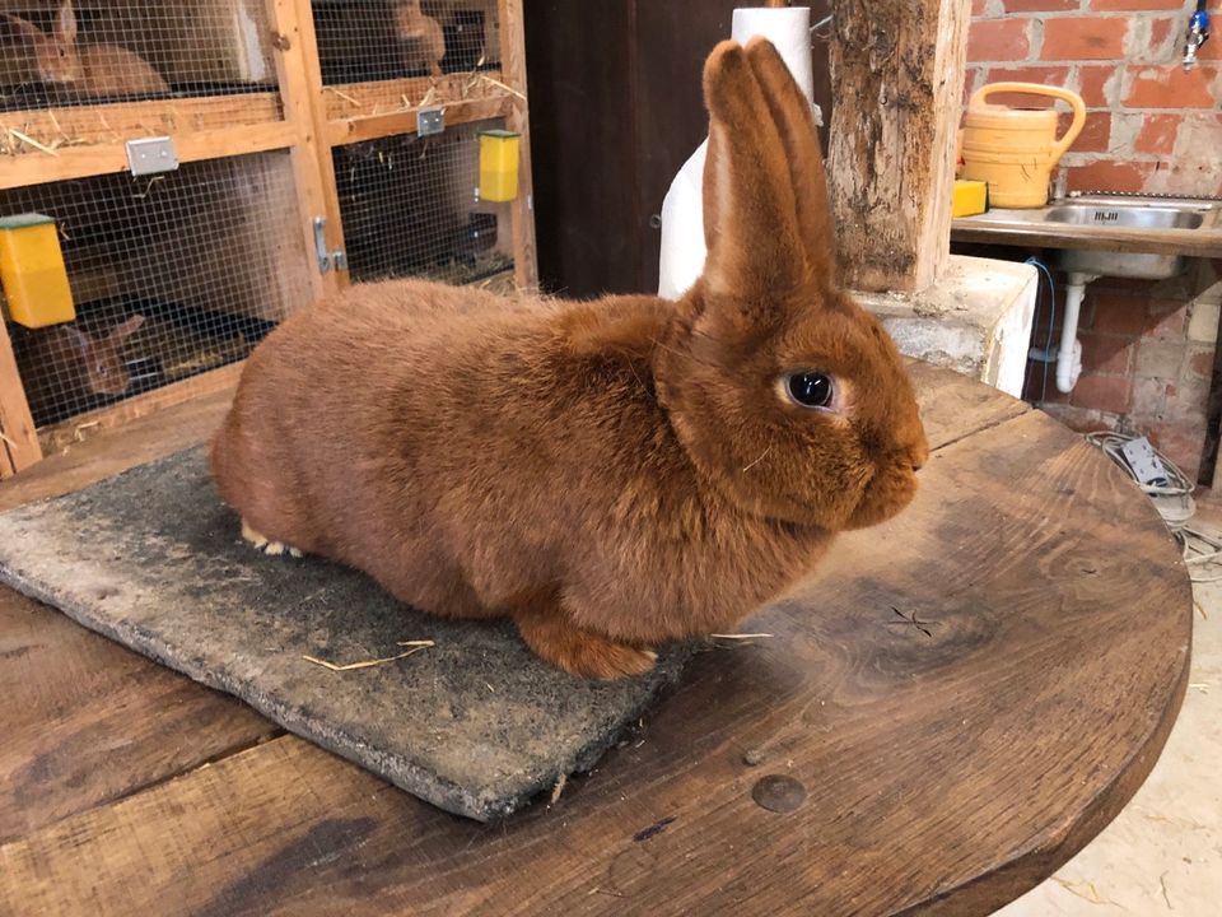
### Can you estimate how wide the orange watering can at (1016, 143) actually is? Round it.
approx. 0.3 m

### please estimate depth for the orange watering can at (1016, 143)
Round it.
approx. 3.1 m

